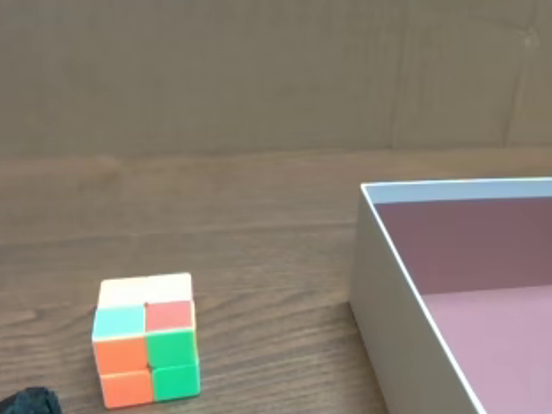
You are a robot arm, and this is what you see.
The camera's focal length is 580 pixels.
Input: Suppose two copies of the cube at pixel (142, 338) slid sideways at the same speed in opposite directions. Which way, right or left, is the one that exits the photo first going?
A. right B. left
Output: B.
Input: Would cropping away the left half of the photo leave the box at pixel (551, 303) in it?
A. no B. yes
Output: B.
